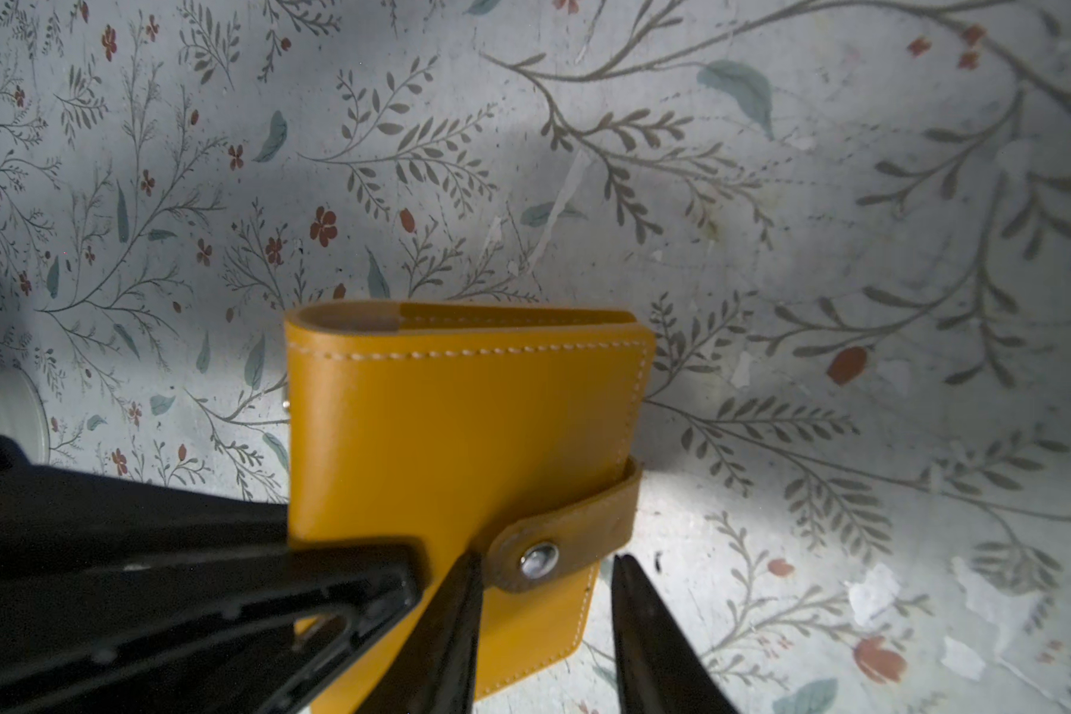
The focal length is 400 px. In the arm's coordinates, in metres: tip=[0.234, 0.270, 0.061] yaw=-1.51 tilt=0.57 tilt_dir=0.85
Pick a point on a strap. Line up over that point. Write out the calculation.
Strap: at (589, 526)
Where the gripper would land: (544, 577)
Gap right in the image ≈ 0.009 m
Gap up in the image ≈ 0.010 m
Image right, in the arm's axes = (cos(yaw), sin(yaw)) = (cos(-1.51), sin(-1.51)) = (0.061, -0.998)
Image up, in the arm's axes = (-sin(yaw), cos(yaw)) = (0.998, 0.061)
Move = gap right * image right + gap up * image up = 0.009 * (0.061, -0.998) + 0.010 * (0.998, 0.061) = (0.011, -0.008) m
Goal = tip + move = (0.234, 0.270) + (0.011, -0.008) = (0.245, 0.262) m
Length of the move = sqrt(0.011^2 + (-0.008)^2) = 0.014 m
Lined up before the move (within 0.02 m)? 0.014 < 0.02, so yes
